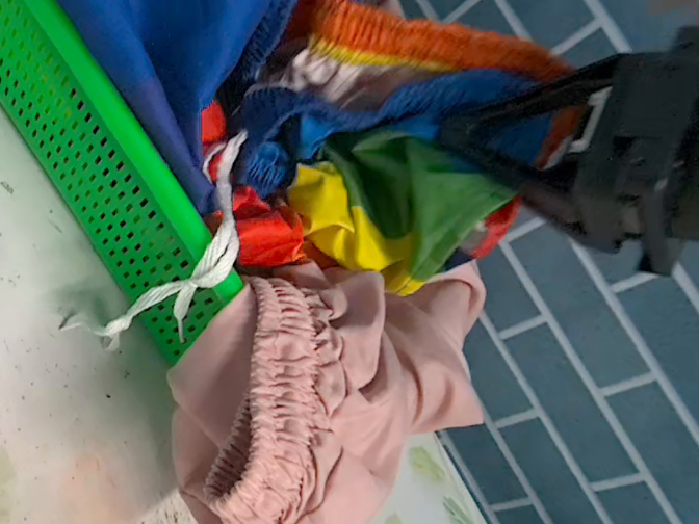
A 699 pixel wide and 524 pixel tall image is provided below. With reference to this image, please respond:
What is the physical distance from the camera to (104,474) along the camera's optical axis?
34.5 centimetres

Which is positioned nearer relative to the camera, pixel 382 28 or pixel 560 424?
pixel 382 28

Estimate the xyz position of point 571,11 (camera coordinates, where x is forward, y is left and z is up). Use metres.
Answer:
(0.588, -0.137, 0.160)

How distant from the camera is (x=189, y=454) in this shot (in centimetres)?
34.0

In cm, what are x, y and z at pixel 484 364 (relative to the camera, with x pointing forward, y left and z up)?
(65.9, -9.8, -8.1)

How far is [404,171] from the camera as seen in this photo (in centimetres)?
37.9

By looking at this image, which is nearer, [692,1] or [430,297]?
[692,1]

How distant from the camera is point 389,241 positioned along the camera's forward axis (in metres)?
0.393

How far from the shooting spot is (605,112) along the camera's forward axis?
324mm

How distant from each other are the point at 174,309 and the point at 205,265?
0.218 feet

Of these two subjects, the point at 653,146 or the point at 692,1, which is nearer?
the point at 653,146

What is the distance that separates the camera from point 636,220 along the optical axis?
33.2cm

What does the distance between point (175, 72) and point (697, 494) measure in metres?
0.478

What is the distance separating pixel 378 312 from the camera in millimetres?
351

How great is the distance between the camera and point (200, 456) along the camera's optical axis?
33.9cm

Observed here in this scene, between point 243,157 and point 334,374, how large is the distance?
0.390 ft

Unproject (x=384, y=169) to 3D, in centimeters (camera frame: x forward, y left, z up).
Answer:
(38.3, -1.2, 4.1)

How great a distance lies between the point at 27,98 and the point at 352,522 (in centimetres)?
26.5

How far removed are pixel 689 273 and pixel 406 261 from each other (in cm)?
27.1

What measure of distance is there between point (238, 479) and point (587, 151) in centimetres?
17.9

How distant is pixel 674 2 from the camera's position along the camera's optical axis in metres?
0.388

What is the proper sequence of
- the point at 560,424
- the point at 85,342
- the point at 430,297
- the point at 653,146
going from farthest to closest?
1. the point at 560,424
2. the point at 430,297
3. the point at 85,342
4. the point at 653,146

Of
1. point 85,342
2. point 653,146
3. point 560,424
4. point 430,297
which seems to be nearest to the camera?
point 653,146
